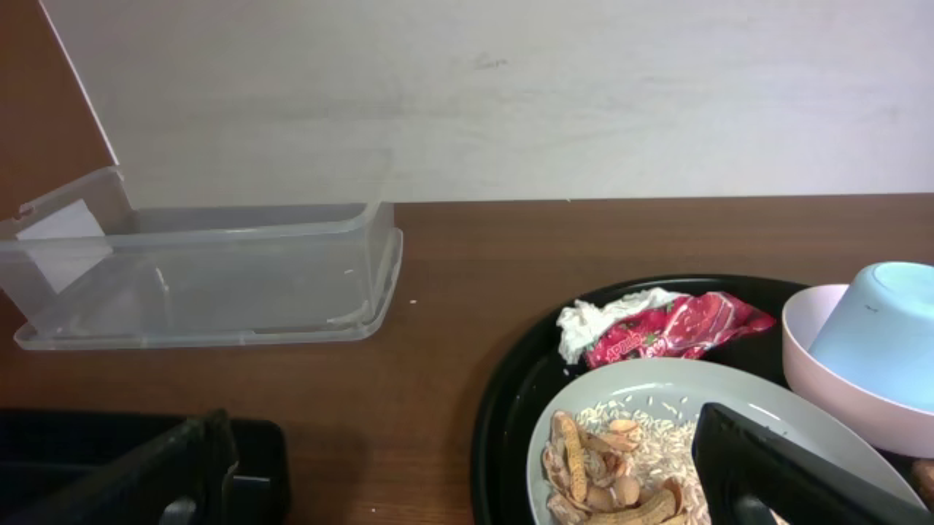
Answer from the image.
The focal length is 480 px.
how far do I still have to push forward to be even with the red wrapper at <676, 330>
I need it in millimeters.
213 millimeters.

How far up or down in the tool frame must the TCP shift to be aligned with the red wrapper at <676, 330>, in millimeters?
You'd move 120 millimeters down.

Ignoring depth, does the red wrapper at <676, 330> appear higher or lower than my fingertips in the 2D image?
In the 2D image, the red wrapper at <676, 330> appears higher than the fingertips.

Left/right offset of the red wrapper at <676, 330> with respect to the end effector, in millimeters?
Just about 150 millimeters right.

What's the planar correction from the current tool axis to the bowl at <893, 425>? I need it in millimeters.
You'd move 226 millimeters right and 114 millimeters down.

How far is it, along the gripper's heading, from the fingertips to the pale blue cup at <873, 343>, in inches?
Approx. 5.8 inches.

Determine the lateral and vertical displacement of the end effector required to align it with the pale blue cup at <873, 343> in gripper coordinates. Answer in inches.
It's 9.0 inches right and 3.3 inches down.

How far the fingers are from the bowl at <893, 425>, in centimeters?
About 27.9 centimeters.

